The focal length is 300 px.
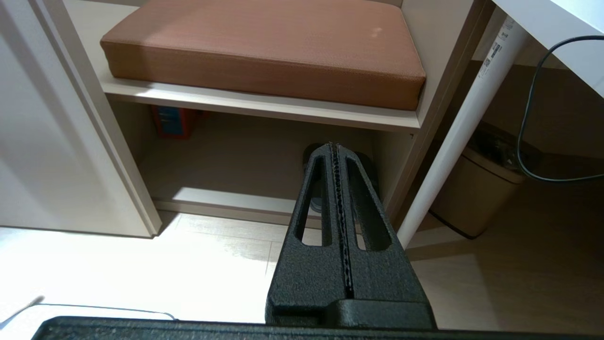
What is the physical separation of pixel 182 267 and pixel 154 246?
4.24 inches

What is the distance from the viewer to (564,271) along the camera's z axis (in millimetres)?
895

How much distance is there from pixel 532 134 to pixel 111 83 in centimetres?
146.2

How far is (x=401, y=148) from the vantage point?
0.732m

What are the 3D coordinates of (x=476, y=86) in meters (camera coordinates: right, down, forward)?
(0.278, -0.137, 0.477)

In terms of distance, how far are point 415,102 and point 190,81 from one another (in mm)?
487

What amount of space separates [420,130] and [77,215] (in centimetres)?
88.4

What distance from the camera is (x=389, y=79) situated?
61.1cm

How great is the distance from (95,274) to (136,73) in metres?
0.528

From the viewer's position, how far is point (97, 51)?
2.435 feet

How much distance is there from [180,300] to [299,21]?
0.748 m

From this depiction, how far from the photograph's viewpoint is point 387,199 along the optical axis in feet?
2.670

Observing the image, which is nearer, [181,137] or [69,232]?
[69,232]

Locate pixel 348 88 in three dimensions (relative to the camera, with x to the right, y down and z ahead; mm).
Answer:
(98, -176, 636)

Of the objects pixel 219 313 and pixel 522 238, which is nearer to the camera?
pixel 219 313

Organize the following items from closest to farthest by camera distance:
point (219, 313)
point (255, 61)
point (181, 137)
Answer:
point (255, 61) < point (219, 313) < point (181, 137)

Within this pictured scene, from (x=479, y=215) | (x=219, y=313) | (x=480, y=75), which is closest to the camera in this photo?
(x=480, y=75)

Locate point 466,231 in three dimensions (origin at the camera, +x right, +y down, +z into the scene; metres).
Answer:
(0.511, 0.181, 0.930)

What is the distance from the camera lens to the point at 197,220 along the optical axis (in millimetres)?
918

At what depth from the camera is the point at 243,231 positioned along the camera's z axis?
0.905m

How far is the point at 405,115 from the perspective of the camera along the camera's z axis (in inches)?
25.45

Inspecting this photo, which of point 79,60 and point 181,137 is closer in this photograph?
point 79,60

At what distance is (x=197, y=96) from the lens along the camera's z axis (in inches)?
25.67
